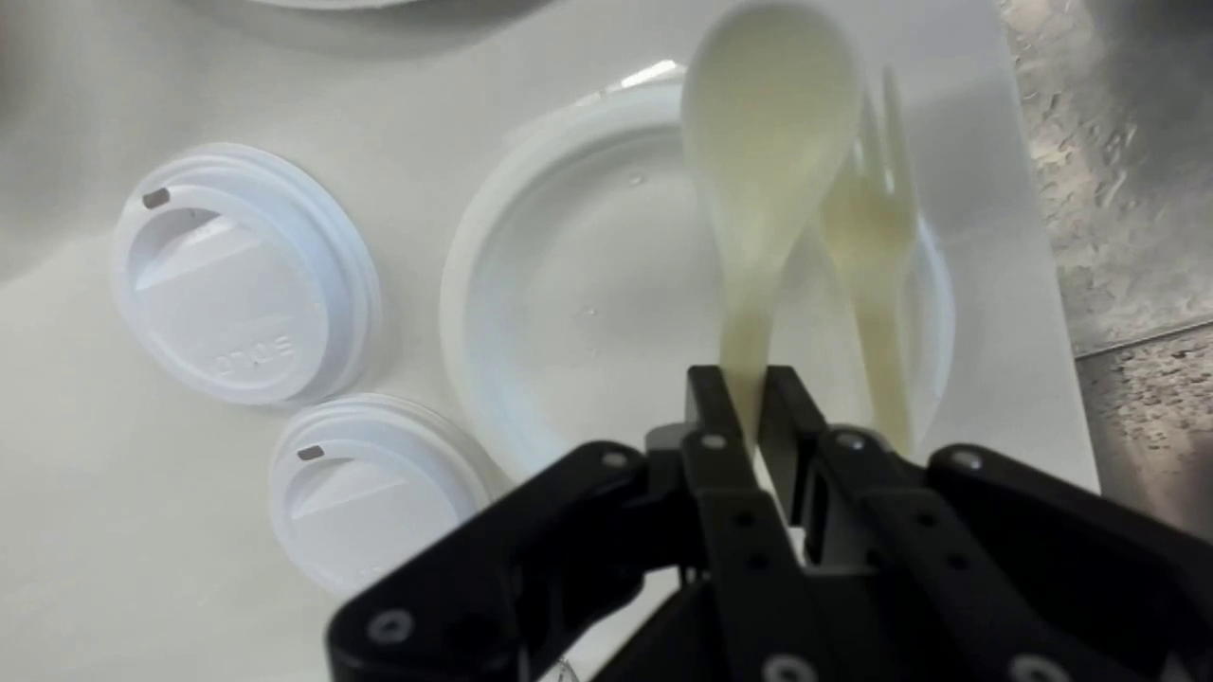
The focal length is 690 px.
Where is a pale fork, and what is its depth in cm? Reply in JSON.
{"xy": [876, 275], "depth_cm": 18.5}
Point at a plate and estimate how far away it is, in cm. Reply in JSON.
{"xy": [588, 302], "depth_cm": 21.6}
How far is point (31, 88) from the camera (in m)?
0.217
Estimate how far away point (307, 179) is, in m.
0.213
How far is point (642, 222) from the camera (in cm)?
20.3
